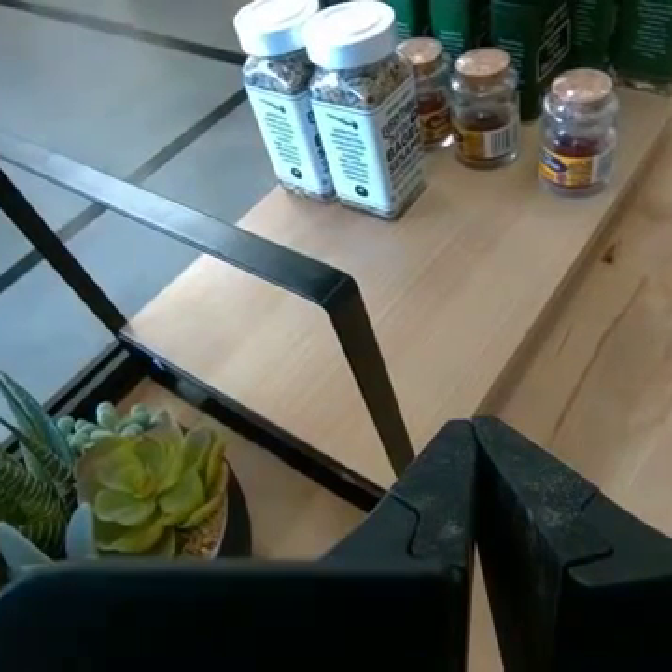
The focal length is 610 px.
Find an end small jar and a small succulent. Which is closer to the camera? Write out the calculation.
End small jar: pixel (581, 105), depth: about 30.7 cm
Small succulent: pixel (150, 475), depth: about 23.7 cm
Compare the depths: 23.7 < 30.7
Closer to the camera: small succulent
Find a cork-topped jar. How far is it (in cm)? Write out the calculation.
Pixel: (435, 83)
Opposite edges: (417, 38), (445, 145)
Span in pixels = sqrt((445 - 417)^2 + (145 - 38)^2) = 111 px
Physical span: about 6.4 cm
Depth = focal length * physical span / span in pixels = 610 * 6.4 / 111 = 35.2 cm
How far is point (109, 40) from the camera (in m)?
2.75
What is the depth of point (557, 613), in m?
0.06
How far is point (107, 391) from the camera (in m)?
0.35
